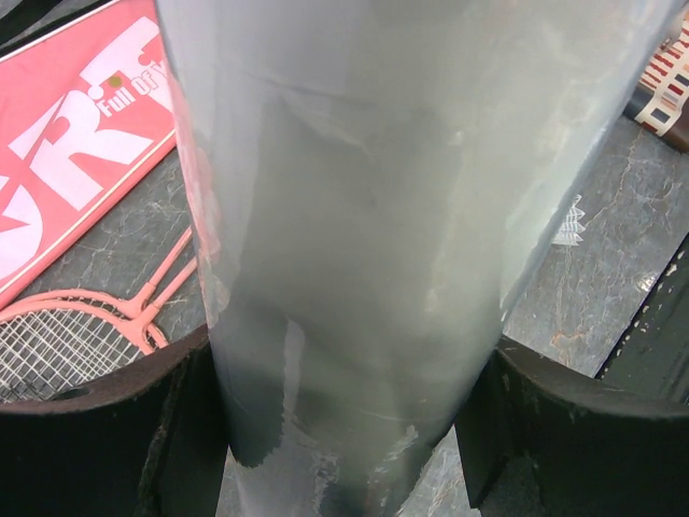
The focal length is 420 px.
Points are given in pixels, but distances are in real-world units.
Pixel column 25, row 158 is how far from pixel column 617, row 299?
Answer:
51.7 cm
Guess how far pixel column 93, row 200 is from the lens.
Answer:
35.2 cm
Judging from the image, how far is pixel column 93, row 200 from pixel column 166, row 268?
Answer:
8.7 cm
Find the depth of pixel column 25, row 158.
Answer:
36.3 cm
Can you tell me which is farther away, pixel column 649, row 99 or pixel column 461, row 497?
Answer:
Pixel column 649, row 99
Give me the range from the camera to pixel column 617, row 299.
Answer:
34.3 cm
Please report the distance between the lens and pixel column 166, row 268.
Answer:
34.3 cm
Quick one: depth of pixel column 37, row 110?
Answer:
37.6 cm
